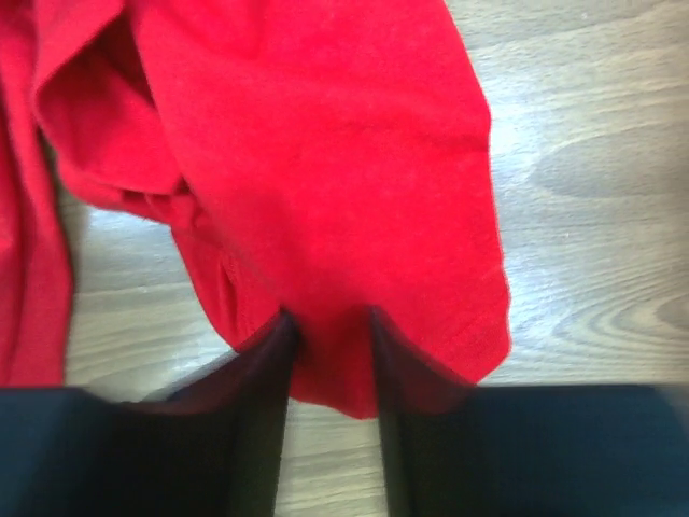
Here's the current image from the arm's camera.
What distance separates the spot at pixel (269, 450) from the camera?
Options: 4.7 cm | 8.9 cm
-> 8.9 cm
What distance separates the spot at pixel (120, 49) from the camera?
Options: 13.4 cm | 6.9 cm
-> 13.4 cm
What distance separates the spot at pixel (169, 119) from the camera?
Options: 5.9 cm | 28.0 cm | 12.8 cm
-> 12.8 cm
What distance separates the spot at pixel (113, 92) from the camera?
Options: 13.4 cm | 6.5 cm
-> 13.4 cm
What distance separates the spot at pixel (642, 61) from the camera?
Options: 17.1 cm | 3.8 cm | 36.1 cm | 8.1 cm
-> 17.1 cm
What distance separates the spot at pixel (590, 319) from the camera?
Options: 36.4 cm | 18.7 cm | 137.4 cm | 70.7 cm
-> 18.7 cm
